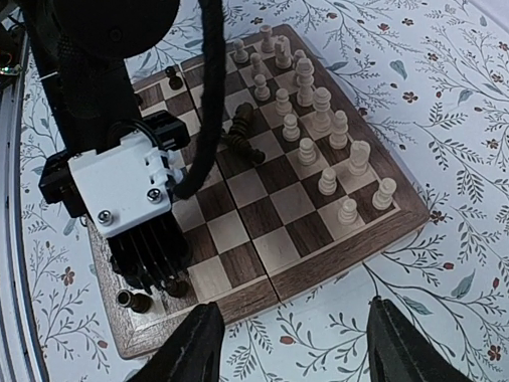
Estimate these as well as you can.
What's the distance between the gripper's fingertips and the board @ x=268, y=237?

17.7 cm.

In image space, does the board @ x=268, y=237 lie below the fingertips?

No.

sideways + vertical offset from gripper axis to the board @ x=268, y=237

Left 1.7 cm and down 9.6 cm.

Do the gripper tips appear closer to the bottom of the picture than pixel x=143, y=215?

Yes.

